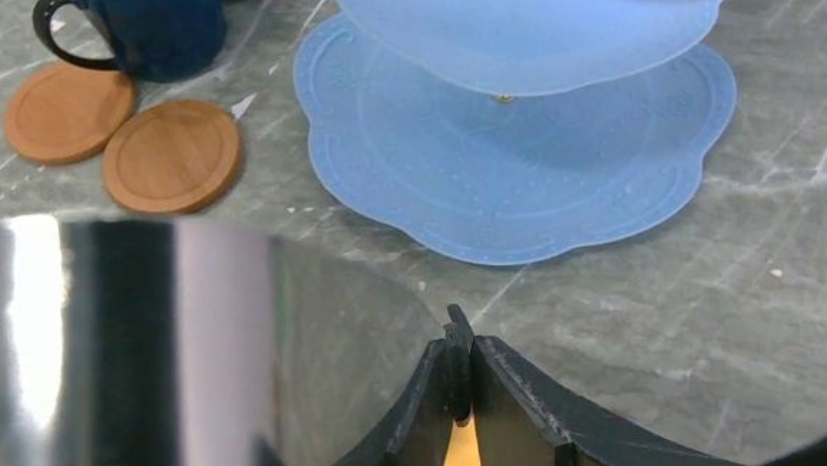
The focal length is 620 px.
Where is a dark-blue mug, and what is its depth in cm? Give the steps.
Pixel: (146, 12)
Edge pixels: (36, 5), (221, 5)
Apparent size = 221 - 36 = 185 px
Actual size: about 11.2 cm
Depth = focal length * actual size / apparent size = 620 * 11.2 / 185 = 37.5 cm
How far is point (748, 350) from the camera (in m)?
0.316
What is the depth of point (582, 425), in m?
0.088
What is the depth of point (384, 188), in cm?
36.9
